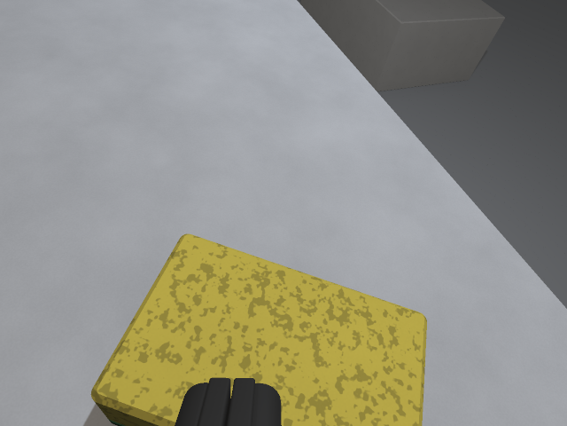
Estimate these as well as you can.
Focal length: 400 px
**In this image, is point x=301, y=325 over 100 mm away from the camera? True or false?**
true

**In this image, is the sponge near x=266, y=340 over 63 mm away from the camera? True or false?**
true

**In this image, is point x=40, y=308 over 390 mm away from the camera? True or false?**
false

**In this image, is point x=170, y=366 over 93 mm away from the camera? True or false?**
true

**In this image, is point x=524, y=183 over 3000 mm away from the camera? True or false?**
false

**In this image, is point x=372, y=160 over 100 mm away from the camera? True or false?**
true

